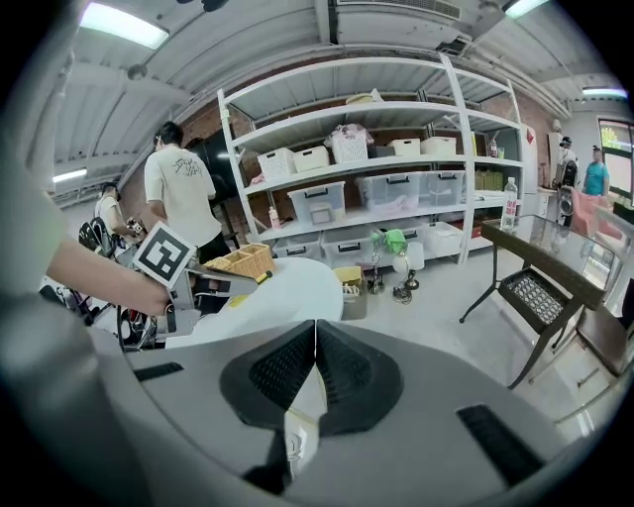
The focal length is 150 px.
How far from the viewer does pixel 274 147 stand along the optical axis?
4.353 feet

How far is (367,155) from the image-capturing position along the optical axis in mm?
961

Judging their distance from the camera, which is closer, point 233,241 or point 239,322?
point 239,322

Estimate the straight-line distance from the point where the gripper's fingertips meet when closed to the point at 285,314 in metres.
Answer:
0.221

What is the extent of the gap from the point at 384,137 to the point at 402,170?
15.96 inches

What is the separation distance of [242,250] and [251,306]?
0.236 m

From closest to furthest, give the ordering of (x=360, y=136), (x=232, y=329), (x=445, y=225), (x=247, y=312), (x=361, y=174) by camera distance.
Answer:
(x=232, y=329) < (x=247, y=312) < (x=360, y=136) < (x=445, y=225) < (x=361, y=174)

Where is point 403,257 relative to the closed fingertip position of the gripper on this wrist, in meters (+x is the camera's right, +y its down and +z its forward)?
(0.583, -0.016, 0.814)

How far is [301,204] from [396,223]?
2.815ft

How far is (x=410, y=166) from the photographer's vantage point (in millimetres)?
1321

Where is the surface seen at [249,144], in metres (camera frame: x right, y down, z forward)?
(-0.567, -0.900, 1.021)

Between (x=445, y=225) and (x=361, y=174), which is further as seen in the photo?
(x=361, y=174)

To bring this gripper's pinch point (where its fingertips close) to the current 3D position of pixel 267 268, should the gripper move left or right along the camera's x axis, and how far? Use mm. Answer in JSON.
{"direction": "left", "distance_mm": 151}

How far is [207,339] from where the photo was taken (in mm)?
255

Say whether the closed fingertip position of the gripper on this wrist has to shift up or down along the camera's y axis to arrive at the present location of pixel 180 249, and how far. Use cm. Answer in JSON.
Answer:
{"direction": "up", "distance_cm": 5.7}

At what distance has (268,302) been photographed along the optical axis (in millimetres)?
346

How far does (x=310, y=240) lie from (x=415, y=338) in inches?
45.30

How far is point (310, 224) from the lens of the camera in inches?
45.06

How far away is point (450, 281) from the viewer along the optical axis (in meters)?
1.040

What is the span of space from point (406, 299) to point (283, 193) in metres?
1.632

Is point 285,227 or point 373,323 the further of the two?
point 285,227

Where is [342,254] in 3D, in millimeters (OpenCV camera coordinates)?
(194, 20, 1164)

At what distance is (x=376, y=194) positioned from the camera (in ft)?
3.338

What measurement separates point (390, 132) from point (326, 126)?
0.742 metres

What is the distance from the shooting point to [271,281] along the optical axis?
1.409ft

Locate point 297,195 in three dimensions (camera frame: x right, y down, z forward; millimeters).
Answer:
(-141, -405, 1021)

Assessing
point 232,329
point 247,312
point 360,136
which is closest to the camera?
point 232,329
